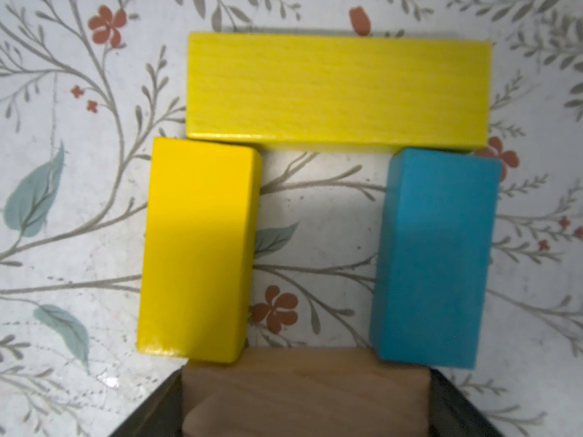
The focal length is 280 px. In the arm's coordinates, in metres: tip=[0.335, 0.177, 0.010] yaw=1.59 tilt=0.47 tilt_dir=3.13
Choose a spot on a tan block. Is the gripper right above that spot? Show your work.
Tan block: at (305, 401)
Spot straight below the gripper: (310, 385)
Error right in the image ≈ -0.001 m
Error up in the image ≈ 0.002 m
Image right, in the arm's axes = (cos(yaw), sin(yaw)) = (cos(1.59), sin(1.59)) = (-0.019, 1.000)
Image up, in the arm's axes = (-sin(yaw), cos(yaw)) = (-1.000, -0.019)
Move = error right * image right + error up * image up = -0.001 * (-0.019, 1.000) + 0.002 * (-1.000, -0.019) = (-0.002, -0.001) m
Target = tip + move = (0.335, 0.177) + (-0.002, -0.001) = (0.333, 0.176) m
Distance to move = sqrt((-0.002)^2 + (-0.001)^2) = 0.002 m
Lined up (within 0.02 m)? 0.002 < 0.02, so yes
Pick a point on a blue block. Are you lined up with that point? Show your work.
Blue block: at (435, 259)
Spot straight below the gripper: (310, 385)
Error right in the image ≈ 0.037 m
Error up in the image ≈ 0.041 m
Image right, in the arm's axes = (cos(yaw), sin(yaw)) = (cos(1.59), sin(1.59)) = (-0.019, 1.000)
Image up, in the arm's axes = (-sin(yaw), cos(yaw)) = (-1.000, -0.019)
Move = error right * image right + error up * image up = 0.037 * (-0.019, 1.000) + 0.041 * (-1.000, -0.019) = (-0.042, 0.036) m
Target = tip + move = (0.335, 0.177) + (-0.042, 0.036) = (0.293, 0.213) m
Distance to move = sqrt((-0.042)^2 + 0.036^2) = 0.055 m
Lined up (within 0.02 m)? 0.055 >= 0.02, so no
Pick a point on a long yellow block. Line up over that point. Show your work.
Long yellow block: at (336, 86)
Spot straight below the gripper: (310, 385)
Error right in the image ≈ 0.008 m
Error up in the image ≈ 0.089 m
Image right, in the arm's axes = (cos(yaw), sin(yaw)) = (cos(1.59), sin(1.59)) = (-0.019, 1.000)
Image up, in the arm's axes = (-sin(yaw), cos(yaw)) = (-1.000, -0.019)
Move = error right * image right + error up * image up = 0.008 * (-0.019, 1.000) + 0.089 * (-1.000, -0.019) = (-0.089, 0.006) m
Target = tip + move = (0.335, 0.177) + (-0.089, 0.006) = (0.246, 0.183) m
Distance to move = sqrt((-0.089)^2 + 0.006^2) = 0.089 m
Lined up to begin with (within 0.02 m)? 0.089 >= 0.02, so no
